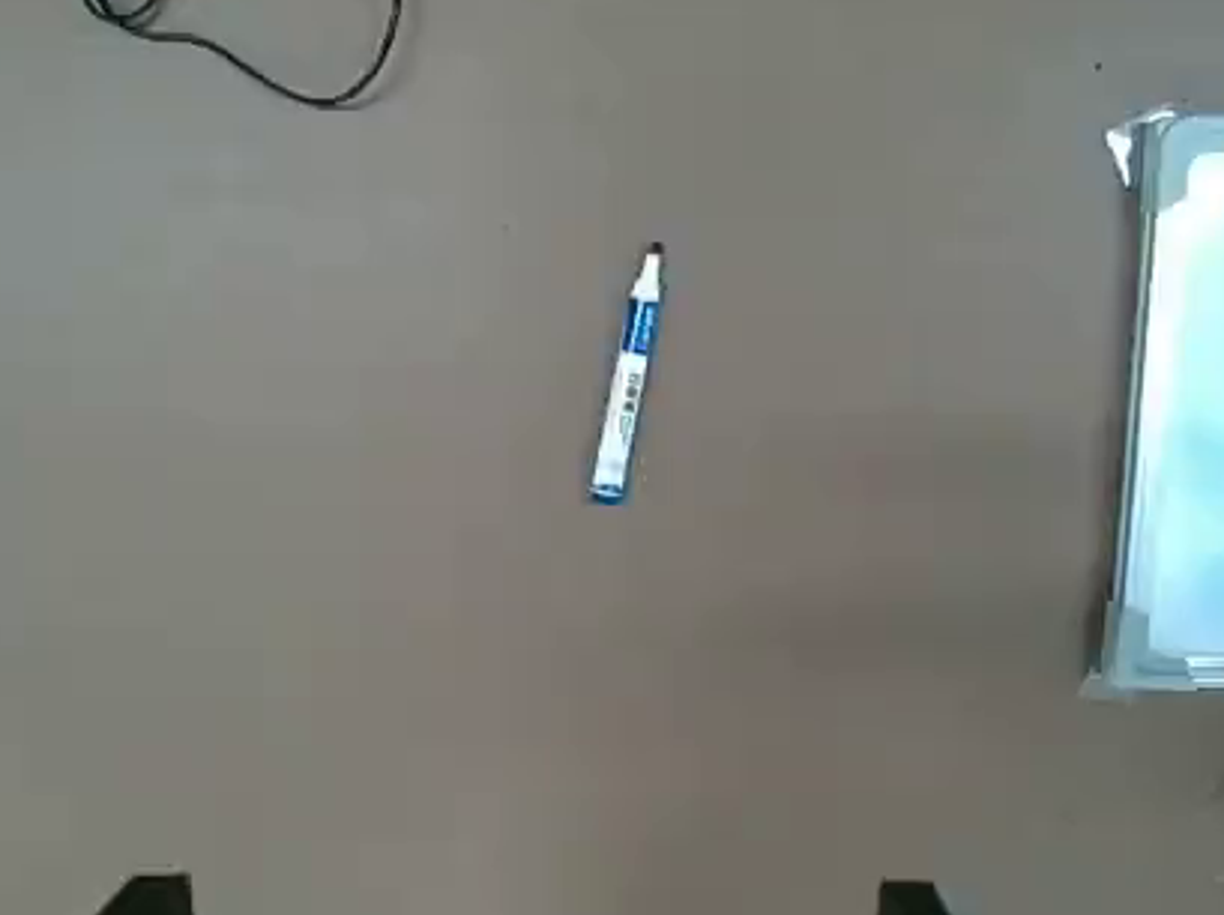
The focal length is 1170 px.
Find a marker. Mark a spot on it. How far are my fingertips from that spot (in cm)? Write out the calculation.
Where the fingertips would meet: pixel (542, 898), depth ≈ 15.6 cm
Marker: pixel (641, 312), depth ≈ 59.5 cm
Ahead = object depth − fingertip depth = 59.5 − 15.6 = 43.9 cm
Right of the fingertips ≈ 2.8 cm
Down from the fingertips ≈ -15.8 cm
Straight-line distance = √(ahead² + right² + down²) = √(43.9² + 2.8² + (-15.8)²) = 46.7 cm
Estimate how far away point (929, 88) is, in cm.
58.3
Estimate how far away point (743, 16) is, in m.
0.578
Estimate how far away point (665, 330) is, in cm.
60.7
